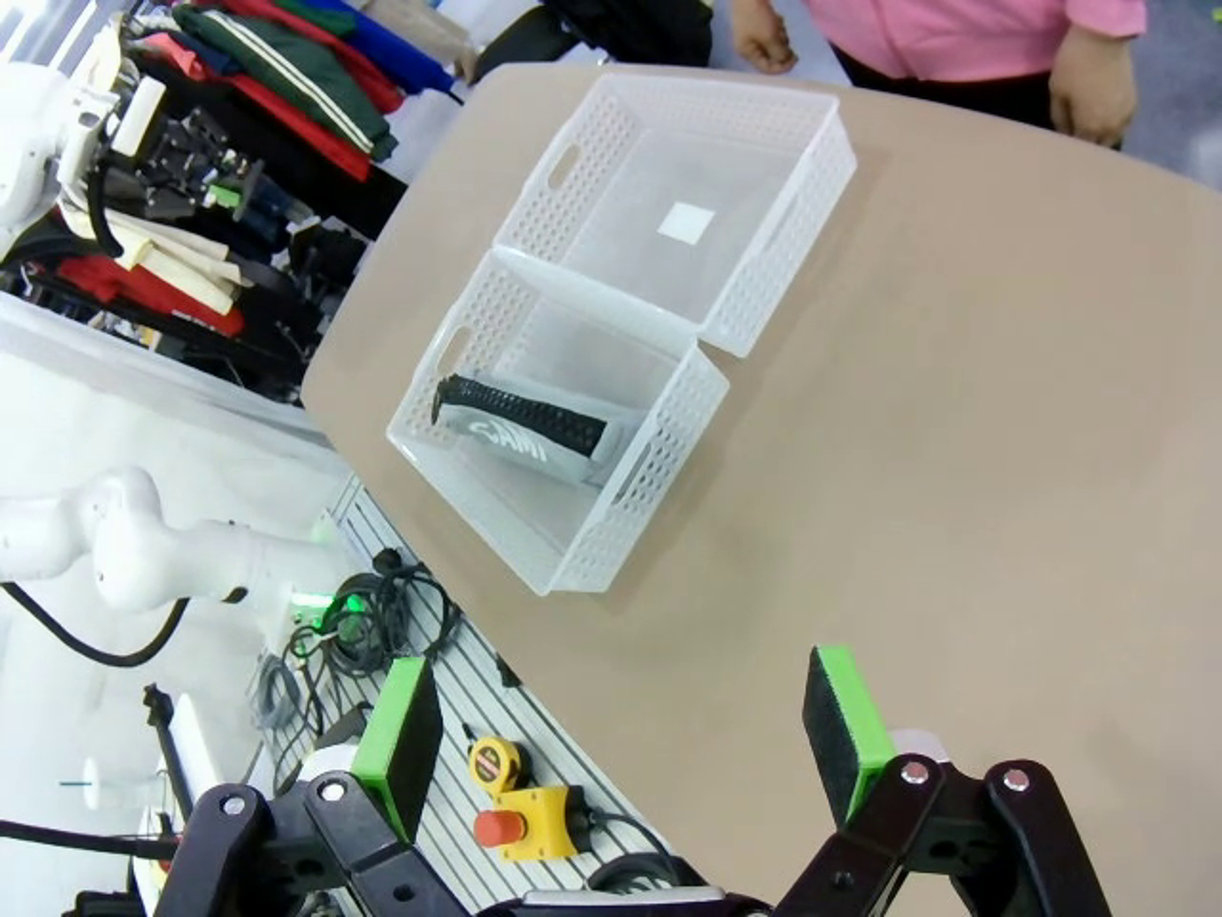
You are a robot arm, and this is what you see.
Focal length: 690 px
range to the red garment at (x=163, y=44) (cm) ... 115.3
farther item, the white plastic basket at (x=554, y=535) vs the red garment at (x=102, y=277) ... red garment
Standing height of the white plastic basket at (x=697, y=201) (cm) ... 7.4
